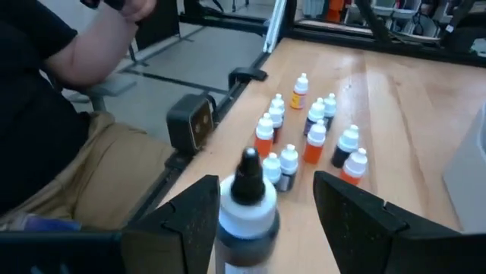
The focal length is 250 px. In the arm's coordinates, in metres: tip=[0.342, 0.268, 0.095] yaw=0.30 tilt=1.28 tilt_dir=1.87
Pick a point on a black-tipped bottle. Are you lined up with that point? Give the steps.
Black-tipped bottle: at (247, 232)
Where the gripper would land if lowered vertically: (267, 183)
Gap right in the picture ≈ -0.009 m
Gap up in the picture ≈ -0.017 m
Picture right, in the arm's axes = (cos(yaw), sin(yaw)) = (cos(0.30), sin(0.30)) = (0.955, 0.296)
Picture up, in the arm's axes = (-sin(yaw), cos(yaw)) = (-0.296, 0.955)
Move = gap right × picture right + gap up × picture up = -0.009 × (0.955, 0.296) + (-0.017) × (-0.296, 0.955) = (-0.004, -0.019) m
Target = tip + move = (0.342, 0.268) + (-0.004, -0.019) = (0.338, 0.249) m
Length of the move = √((-0.004)² + (-0.019)²) = 0.019 m
Lined up (within 0.02 m)? 0.019 < 0.02, so yes
